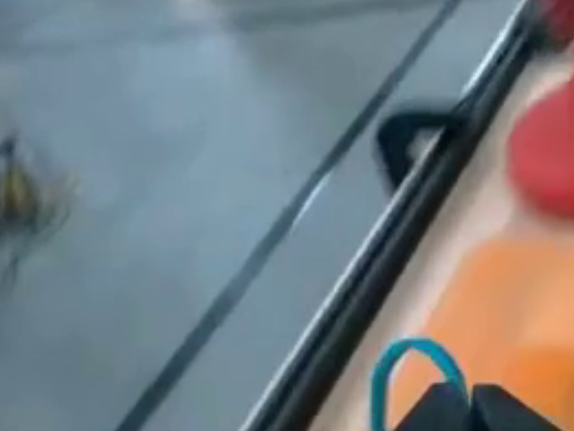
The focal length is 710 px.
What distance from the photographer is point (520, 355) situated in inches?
13.63

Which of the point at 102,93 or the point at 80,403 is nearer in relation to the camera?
the point at 80,403

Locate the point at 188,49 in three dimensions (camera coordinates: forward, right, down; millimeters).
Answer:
(3774, -470, -816)

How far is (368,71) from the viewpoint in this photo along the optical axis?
2.802 metres

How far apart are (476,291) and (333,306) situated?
3.96 inches

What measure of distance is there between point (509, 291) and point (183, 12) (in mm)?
4168

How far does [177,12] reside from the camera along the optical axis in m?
4.331

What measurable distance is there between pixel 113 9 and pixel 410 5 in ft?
7.726

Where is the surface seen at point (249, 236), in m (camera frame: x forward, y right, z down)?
(2.230, -0.105, 0.068)

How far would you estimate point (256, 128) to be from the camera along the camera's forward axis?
279.4 centimetres

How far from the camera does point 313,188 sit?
229.1cm

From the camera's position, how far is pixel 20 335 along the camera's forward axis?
2.303 m

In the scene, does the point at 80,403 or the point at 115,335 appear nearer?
the point at 80,403

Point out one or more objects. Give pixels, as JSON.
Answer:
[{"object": "blue rubber band", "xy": [401, 377]}]

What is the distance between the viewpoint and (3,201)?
308.2 cm

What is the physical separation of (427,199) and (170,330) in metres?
1.635

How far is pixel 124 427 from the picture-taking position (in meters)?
1.776

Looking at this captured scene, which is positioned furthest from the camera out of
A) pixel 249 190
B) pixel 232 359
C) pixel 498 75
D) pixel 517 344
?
pixel 249 190
